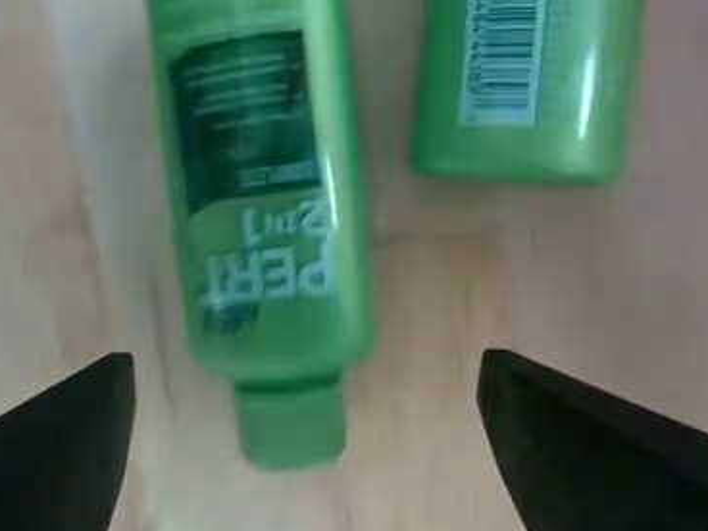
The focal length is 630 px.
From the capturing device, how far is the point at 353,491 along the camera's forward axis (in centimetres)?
14.4

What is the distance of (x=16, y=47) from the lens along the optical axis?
5.21 inches

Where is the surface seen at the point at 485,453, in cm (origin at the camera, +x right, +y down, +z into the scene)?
(2.9, 4.2, 14.5)

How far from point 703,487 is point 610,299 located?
0.264 feet

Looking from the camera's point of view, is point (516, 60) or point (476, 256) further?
point (476, 256)

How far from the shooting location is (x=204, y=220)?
114mm

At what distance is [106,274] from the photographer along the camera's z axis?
0.450ft

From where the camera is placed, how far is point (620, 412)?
85 millimetres

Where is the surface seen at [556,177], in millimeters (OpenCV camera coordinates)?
(35, -16, 118)

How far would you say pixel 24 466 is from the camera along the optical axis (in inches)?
2.44

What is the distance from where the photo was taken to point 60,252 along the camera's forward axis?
0.447 ft

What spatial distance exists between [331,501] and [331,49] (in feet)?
0.320

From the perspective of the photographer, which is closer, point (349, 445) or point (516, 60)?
point (516, 60)

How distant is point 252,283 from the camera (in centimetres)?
11.4

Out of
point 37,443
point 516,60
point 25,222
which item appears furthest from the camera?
point 25,222

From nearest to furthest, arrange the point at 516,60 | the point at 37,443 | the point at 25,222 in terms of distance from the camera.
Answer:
the point at 37,443
the point at 516,60
the point at 25,222

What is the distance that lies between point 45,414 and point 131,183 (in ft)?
0.239

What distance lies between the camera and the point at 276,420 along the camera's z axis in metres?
0.119

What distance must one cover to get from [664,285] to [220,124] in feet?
0.326

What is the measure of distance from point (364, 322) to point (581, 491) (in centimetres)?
4.9

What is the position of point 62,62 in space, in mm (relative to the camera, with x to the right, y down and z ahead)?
(-65, -45, 133)

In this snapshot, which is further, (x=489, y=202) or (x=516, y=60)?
(x=489, y=202)
